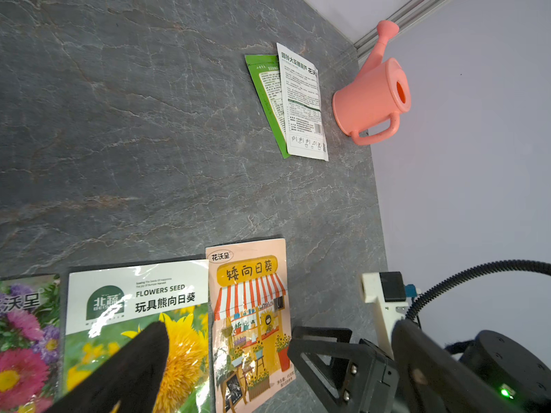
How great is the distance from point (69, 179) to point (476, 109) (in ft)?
2.194

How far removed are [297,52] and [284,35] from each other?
35mm

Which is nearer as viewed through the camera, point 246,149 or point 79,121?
point 79,121

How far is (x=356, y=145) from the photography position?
52.5cm

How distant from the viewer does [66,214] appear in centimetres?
18.6

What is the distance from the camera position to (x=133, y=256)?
0.213 metres

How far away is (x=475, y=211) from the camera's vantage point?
47.4cm

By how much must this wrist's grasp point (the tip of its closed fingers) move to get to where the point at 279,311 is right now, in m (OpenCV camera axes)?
(0.005, 0.081, 0.213)

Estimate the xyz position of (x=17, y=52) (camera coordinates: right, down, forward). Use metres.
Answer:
(-0.203, -0.113, 0.181)

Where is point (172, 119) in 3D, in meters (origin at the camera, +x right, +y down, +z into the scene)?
(-0.114, -0.090, 0.255)

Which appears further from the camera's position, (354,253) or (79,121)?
(354,253)

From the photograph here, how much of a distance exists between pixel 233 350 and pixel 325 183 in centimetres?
28.8

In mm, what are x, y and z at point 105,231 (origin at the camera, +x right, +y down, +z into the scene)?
(-147, 21, 202)

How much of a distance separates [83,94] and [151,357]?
22.6cm

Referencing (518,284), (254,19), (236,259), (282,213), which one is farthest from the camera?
(518,284)

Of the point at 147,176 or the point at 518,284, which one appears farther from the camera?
the point at 518,284

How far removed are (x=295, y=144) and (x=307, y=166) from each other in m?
0.045

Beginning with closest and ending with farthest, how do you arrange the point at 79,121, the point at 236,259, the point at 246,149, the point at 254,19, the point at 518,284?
1. the point at 79,121
2. the point at 236,259
3. the point at 246,149
4. the point at 254,19
5. the point at 518,284

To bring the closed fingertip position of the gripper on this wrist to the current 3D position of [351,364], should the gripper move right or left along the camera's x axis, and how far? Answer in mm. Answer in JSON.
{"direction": "right", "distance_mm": 67}

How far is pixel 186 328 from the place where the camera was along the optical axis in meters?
0.232

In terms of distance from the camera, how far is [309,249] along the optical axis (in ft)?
1.210

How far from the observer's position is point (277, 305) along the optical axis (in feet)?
1.009

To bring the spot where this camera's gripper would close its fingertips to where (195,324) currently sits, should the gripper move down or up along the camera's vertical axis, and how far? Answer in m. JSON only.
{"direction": "down", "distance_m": 0.063}

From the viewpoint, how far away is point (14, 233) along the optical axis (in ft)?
0.546

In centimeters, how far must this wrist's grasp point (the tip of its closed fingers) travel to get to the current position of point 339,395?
16.2

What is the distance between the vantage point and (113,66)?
22.4 cm

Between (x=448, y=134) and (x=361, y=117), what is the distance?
215mm
